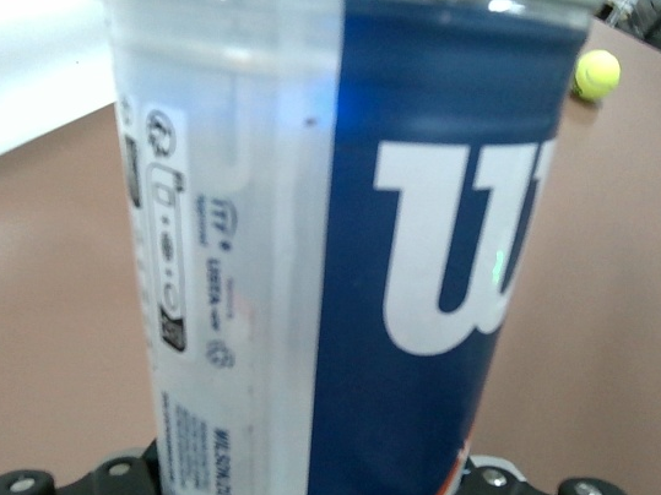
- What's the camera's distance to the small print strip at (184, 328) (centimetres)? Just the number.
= 7.1
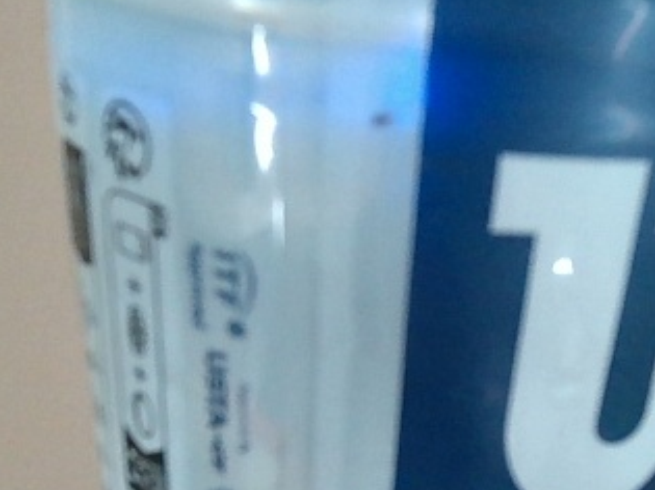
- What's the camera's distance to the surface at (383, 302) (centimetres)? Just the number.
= 6.6
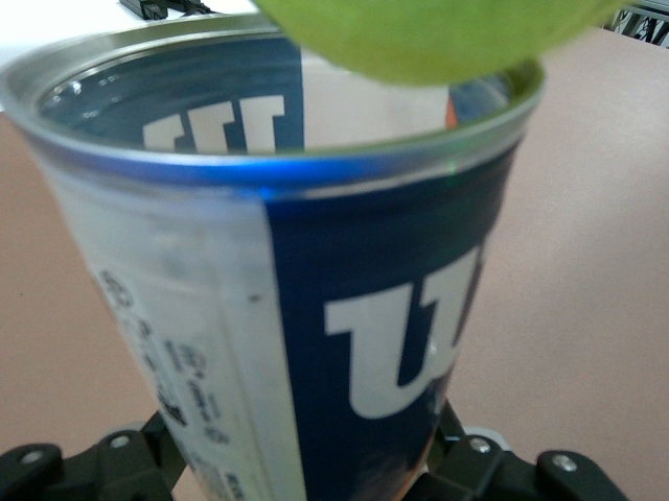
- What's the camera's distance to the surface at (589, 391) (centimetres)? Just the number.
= 25.8
